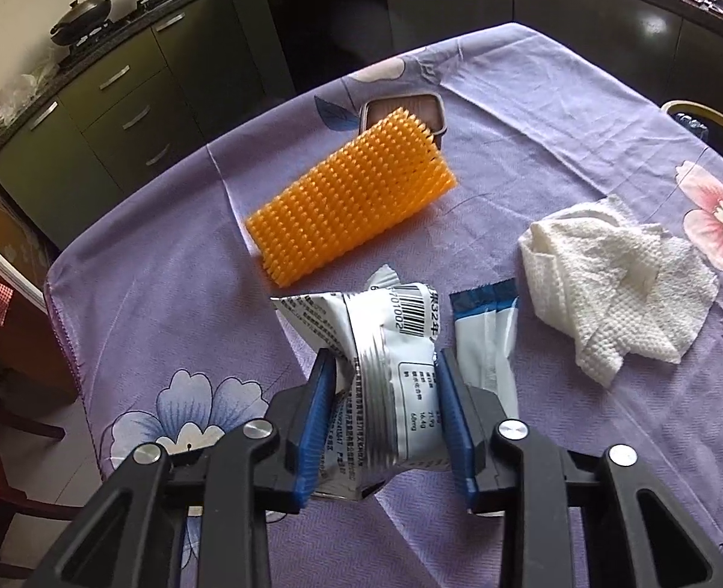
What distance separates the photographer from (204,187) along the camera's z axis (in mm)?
314

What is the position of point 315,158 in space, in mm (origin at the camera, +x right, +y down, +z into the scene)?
(-42, -119, 311)

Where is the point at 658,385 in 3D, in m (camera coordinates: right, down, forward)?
(0.170, 0.057, 0.158)

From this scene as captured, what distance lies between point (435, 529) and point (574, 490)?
0.119m

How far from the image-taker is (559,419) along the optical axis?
167mm

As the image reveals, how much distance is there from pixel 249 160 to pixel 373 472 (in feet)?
0.989

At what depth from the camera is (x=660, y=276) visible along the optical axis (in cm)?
18.6

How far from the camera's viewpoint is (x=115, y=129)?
118.5 cm

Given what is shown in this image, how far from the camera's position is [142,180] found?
4.649ft

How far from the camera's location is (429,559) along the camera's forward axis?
145mm

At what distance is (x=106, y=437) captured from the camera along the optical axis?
207 millimetres

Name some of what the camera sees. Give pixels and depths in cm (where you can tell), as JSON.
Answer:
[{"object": "small brown tray", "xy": [409, 103]}, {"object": "crumpled silver snack wrapper", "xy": [381, 357], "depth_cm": 10.5}, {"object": "blue-and-white wrapper", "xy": [486, 339], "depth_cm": 18.1}, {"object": "purple flowered tablecloth", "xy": [507, 164], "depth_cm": 26.4}, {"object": "orange spiky mat", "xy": [351, 194], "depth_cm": 23.2}, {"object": "crumpled white paper towel", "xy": [610, 284], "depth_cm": 18.5}]

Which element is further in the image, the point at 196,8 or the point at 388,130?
the point at 196,8

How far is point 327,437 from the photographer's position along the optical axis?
3.88 inches

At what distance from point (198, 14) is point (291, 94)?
60.9cm

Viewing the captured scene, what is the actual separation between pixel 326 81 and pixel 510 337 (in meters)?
1.470

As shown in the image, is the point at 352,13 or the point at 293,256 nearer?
the point at 293,256

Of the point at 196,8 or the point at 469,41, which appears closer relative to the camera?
the point at 469,41
